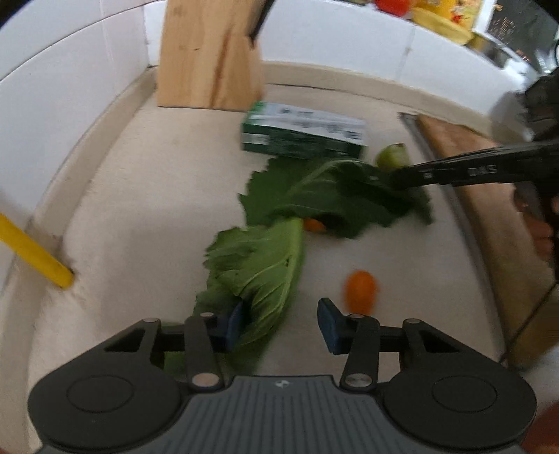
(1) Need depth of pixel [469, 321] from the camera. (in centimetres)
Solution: 19.2
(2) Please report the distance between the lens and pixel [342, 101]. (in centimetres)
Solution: 37.7
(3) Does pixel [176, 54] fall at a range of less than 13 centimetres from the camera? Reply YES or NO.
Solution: NO
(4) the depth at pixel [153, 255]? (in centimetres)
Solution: 20.2
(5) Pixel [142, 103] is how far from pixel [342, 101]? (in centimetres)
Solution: 32.7
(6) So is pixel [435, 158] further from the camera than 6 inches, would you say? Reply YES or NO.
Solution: YES
